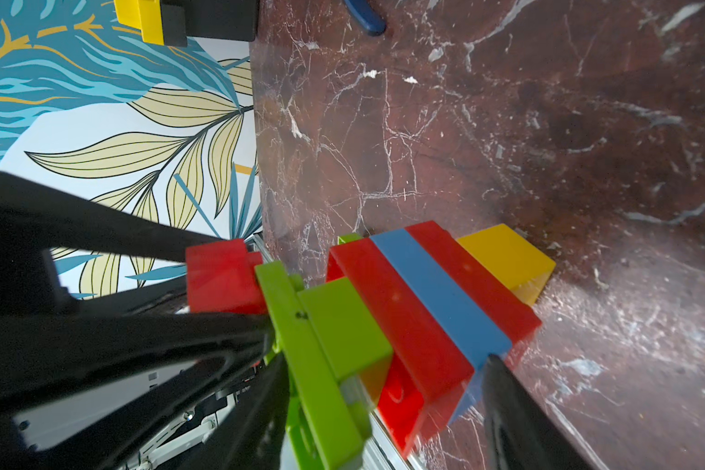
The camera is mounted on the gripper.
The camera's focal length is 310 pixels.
* **end effector lateral offset to the lime-green lego brick at (338, 438):** 1.1 centimetres left
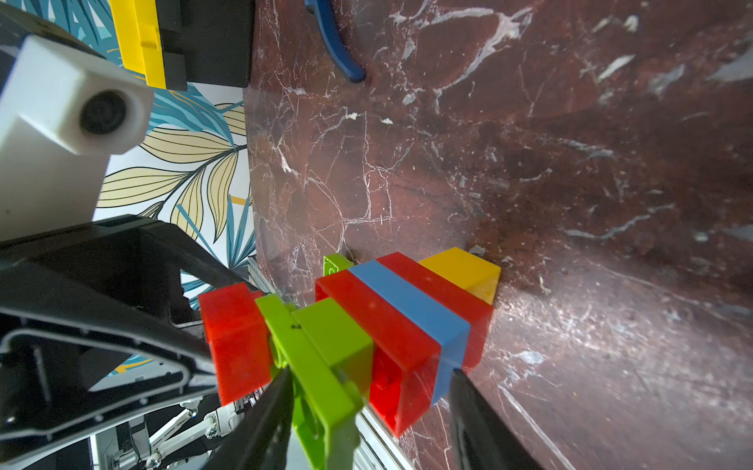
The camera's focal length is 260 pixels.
* **end effector lateral offset to the lime-green lego brick at (343, 345):** 1.0 centimetres left
